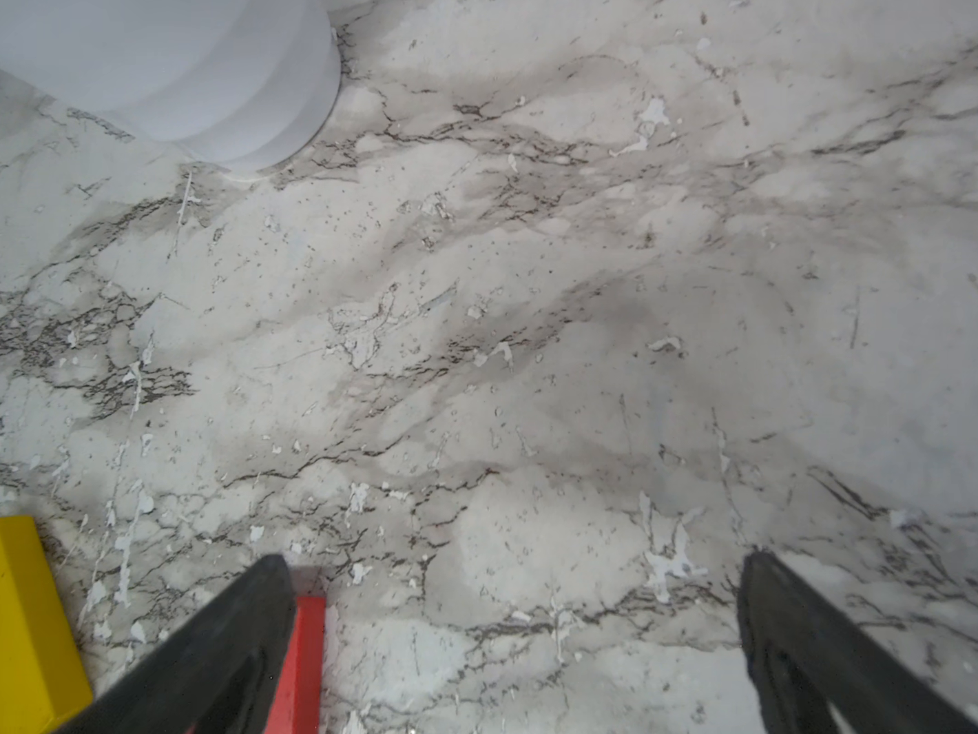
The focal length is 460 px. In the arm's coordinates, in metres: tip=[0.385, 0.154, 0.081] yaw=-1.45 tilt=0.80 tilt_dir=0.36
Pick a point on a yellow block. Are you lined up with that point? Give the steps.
Yellow block: at (24, 649)
Spot straight below the gripper: (553, 541)
Error right in the image: about -0.218 m
Error up in the image: about -0.046 m
Image right, in the arm's axes = (cos(yaw), sin(yaw)) = (cos(-1.45), sin(-1.45)) = (0.121, -0.993)
Image up, in the arm's axes = (-sin(yaw), cos(yaw)) = (0.993, 0.121)
Move = error right * image right + error up * image up = -0.218 * (0.121, -0.993) + (-0.046) * (0.993, 0.121) = (-0.072, 0.211) m
New position = tip + move = (0.385, 0.154) + (-0.072, 0.211) = (0.313, 0.365) m
Length of the move = sqrt((-0.072)^2 + 0.211^2) = 0.223 m
Lined up (within 0.02 m)? 0.223 >= 0.02, so no
